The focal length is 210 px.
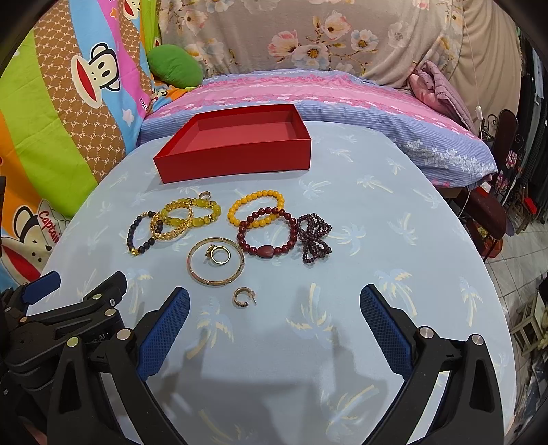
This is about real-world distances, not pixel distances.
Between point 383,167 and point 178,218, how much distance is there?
0.33 metres

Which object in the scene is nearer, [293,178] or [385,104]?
[293,178]

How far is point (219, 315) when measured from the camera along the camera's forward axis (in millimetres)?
167

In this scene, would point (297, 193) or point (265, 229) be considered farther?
point (297, 193)

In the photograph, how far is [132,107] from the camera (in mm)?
448

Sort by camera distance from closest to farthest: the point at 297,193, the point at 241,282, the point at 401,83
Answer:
1. the point at 241,282
2. the point at 297,193
3. the point at 401,83

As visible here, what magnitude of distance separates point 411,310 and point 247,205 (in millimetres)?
218

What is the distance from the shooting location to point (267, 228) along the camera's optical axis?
0.23 meters

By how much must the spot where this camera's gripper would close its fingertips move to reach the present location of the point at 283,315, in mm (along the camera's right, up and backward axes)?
(5, -34, -37)

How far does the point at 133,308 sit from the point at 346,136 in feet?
1.54

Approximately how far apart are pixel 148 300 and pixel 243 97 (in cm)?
64.1

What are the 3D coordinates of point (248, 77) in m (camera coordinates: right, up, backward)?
(-0.142, 0.815, -0.914)

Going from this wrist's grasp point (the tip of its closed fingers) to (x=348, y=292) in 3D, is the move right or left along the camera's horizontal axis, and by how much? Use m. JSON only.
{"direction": "right", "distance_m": 0.064}

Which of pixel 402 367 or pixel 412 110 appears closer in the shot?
pixel 402 367

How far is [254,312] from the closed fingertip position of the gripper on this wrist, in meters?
0.05

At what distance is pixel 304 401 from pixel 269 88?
879 millimetres

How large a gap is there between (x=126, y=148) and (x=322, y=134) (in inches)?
20.05

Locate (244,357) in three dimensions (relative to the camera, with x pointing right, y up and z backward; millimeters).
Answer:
(-24, -98, -142)

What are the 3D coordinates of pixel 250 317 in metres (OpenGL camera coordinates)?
(-0.021, -0.073, -0.165)

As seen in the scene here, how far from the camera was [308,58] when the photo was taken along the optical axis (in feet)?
3.06

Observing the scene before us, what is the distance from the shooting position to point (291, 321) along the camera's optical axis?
161mm

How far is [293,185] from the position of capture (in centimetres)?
28.5

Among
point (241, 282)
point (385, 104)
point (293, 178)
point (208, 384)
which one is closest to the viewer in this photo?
point (208, 384)

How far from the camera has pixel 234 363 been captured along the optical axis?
13.9 cm

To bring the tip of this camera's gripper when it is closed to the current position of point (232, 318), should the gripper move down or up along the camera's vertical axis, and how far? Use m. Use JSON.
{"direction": "down", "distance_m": 0.038}

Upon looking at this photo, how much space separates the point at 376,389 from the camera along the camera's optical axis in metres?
0.11

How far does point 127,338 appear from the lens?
0.200 feet
